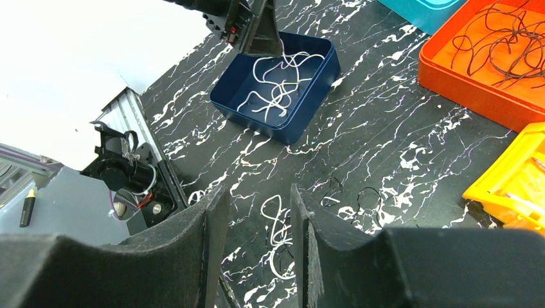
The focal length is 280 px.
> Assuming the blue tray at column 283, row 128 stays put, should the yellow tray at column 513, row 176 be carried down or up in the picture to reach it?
up
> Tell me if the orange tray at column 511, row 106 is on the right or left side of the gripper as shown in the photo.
right
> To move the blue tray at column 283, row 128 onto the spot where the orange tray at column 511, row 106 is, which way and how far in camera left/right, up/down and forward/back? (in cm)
right 27.0 cm, up 1.6 cm, back 10.8 cm
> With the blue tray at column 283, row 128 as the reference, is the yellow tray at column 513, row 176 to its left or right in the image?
right
